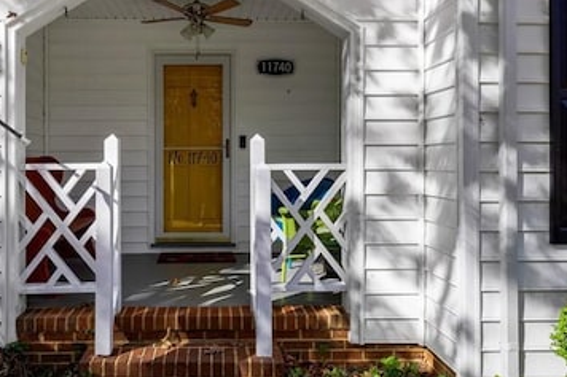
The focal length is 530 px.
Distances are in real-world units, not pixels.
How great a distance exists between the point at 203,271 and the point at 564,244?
2780 mm

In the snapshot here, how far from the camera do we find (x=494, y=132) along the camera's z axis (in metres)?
3.09

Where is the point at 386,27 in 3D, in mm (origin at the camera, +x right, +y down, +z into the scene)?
(652, -1047, 3476)

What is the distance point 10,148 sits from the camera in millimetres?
3188

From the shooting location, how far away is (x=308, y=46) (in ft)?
18.6

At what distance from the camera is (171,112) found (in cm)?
560

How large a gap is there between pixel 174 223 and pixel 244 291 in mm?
1830

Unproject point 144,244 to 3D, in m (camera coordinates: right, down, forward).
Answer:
(-1.47, 0.58, 5.45)

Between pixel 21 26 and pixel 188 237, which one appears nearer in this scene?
pixel 21 26

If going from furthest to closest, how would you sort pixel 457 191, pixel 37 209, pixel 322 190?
pixel 322 190
pixel 37 209
pixel 457 191

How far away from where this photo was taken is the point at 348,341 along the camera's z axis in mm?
3568

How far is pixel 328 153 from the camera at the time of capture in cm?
575

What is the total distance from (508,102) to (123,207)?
3.81 m

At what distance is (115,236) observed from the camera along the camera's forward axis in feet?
11.4

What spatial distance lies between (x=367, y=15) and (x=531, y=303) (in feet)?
6.44

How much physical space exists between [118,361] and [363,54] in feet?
8.06

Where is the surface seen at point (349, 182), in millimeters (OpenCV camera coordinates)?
(417, -47, 3537)

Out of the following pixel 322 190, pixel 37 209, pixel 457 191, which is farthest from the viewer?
pixel 322 190

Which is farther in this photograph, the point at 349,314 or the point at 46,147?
the point at 46,147

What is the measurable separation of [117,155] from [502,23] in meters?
2.43

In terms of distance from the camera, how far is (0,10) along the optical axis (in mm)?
3116

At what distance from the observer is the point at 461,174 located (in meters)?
3.06

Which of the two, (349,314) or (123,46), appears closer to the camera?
(349,314)
